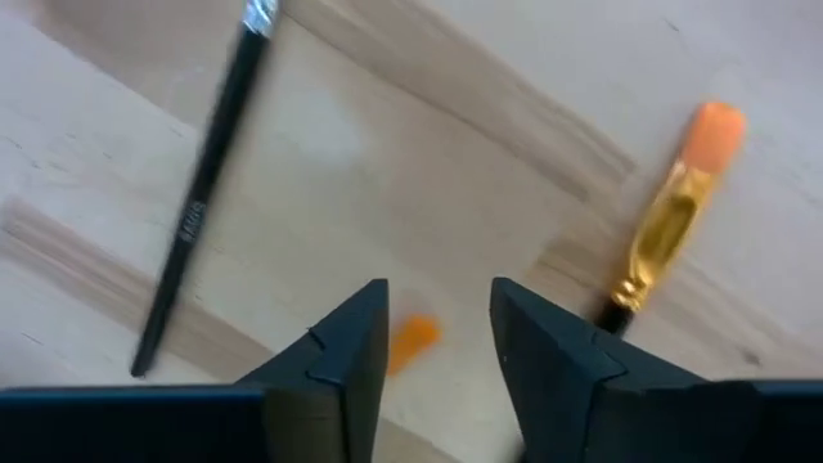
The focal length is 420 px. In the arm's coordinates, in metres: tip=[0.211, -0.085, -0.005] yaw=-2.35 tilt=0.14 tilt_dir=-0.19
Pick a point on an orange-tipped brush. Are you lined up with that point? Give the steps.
Orange-tipped brush: pixel (416, 335)
Going straight down, the gripper lands at: (447, 284)
Gap right in the picture ≈ -0.009 m
Gap up in the picture ≈ -0.016 m
Picture right, in the arm's axes = (cos(yaw), sin(yaw)) = (cos(-2.35), sin(-2.35)) = (-0.703, -0.711)
Picture up, in the arm's axes = (-sin(yaw), cos(yaw)) = (0.711, -0.703)
Move = gap right × picture right + gap up × picture up = -0.009 × (-0.703, -0.711) + (-0.016) × (0.711, -0.703) = (-0.005, 0.018) m
New position = tip + move = (0.211, -0.085) + (-0.005, 0.018) = (0.206, -0.067) m
Distance to move = √((-0.005)² + 0.018²) = 0.019 m
Lined up (within 0.02 m)? 0.019 < 0.02, so yes
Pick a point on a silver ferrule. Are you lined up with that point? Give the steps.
Silver ferrule: pixel (255, 25)
Going straight down, the gripper lands at: (447, 284)
Gap right in the picture ≈ -0.047 m
Gap up in the picture ≈ 0.067 m
Picture right, in the arm's axes = (cos(yaw), sin(yaw)) = (cos(-2.35), sin(-2.35)) = (-0.703, -0.711)
Picture up, in the arm's axes = (-sin(yaw), cos(yaw)) = (0.711, -0.703)
Move = gap right × picture right + gap up × picture up = -0.047 × (-0.703, -0.711) + 0.067 × (0.711, -0.703) = (0.081, -0.014) m
New position = tip + move = (0.211, -0.085) + (0.081, -0.014) = (0.292, -0.099) m
Distance to move = √(0.081² + (-0.014)²) = 0.082 m
Lined up (within 0.02 m)? 0.082 ≥ 0.02, so no
